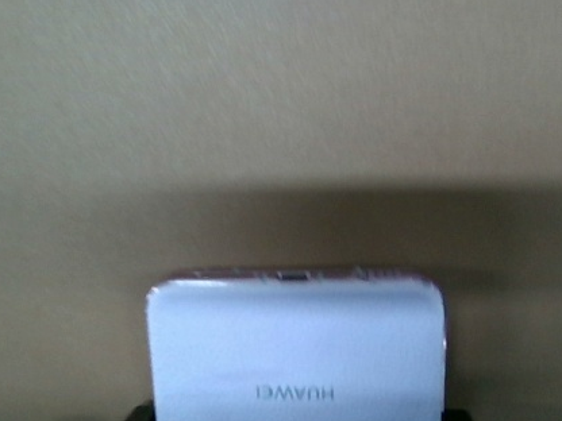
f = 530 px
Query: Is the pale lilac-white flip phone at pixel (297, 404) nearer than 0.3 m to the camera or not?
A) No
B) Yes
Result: B
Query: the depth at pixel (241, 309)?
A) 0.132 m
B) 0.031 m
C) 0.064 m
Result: A
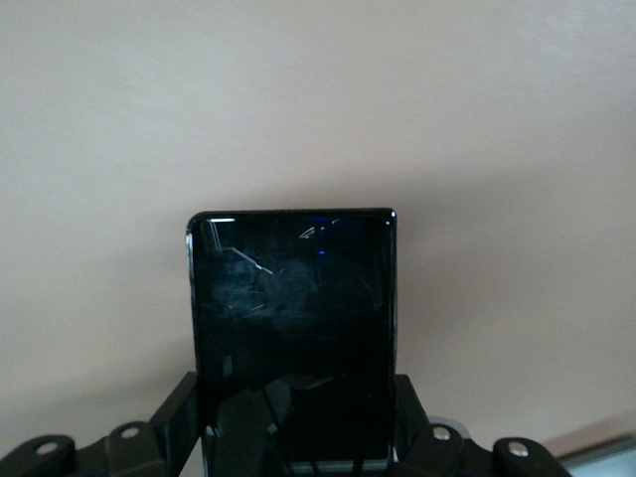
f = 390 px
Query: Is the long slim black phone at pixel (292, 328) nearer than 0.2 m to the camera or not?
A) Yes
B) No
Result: A
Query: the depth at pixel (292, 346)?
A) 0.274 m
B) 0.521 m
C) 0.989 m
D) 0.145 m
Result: D
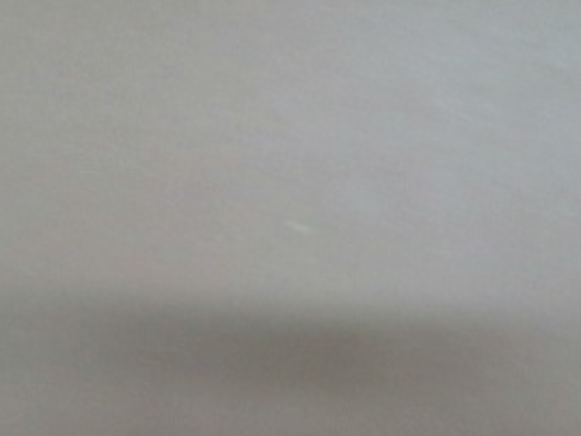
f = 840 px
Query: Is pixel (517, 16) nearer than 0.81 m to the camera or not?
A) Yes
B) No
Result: A
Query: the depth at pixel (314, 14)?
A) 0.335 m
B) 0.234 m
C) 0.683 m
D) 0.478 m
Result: A
